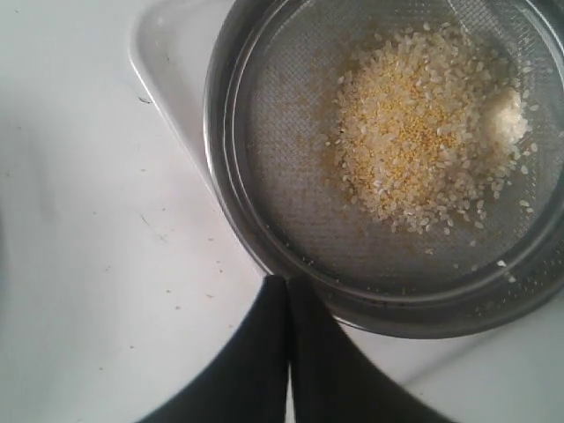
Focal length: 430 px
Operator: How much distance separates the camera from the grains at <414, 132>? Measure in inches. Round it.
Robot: It's about 9 inches away.
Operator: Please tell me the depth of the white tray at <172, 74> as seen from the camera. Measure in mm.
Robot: The white tray at <172, 74> sits about 259 millimetres away.
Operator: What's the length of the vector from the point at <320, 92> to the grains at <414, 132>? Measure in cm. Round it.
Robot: About 6 centimetres apart.
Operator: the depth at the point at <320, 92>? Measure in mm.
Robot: Looks like 255 millimetres.
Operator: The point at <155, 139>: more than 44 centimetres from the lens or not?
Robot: nope
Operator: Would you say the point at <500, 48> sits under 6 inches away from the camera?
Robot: nope
